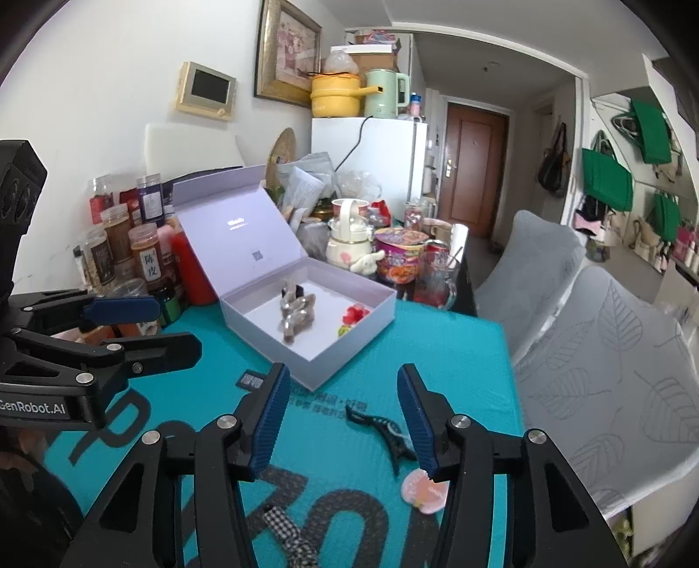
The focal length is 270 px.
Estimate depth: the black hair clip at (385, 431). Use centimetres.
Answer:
28.1 cm
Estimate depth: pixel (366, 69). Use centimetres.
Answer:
88.4 cm
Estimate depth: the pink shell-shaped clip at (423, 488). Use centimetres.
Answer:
21.8 cm
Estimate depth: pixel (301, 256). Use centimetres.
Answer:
56.3 cm
